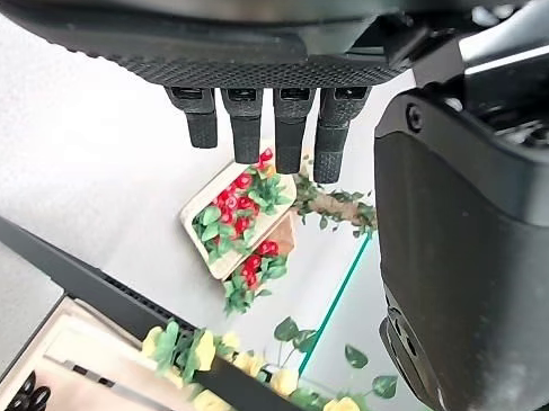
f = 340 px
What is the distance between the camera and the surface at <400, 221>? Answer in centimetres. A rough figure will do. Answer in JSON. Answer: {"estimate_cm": 9}
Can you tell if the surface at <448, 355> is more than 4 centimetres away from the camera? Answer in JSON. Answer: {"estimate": true}
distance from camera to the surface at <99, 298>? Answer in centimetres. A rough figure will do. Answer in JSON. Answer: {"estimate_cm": 36}
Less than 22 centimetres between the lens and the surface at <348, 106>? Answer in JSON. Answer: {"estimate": true}
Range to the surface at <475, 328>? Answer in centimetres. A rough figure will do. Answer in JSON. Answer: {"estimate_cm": 7}
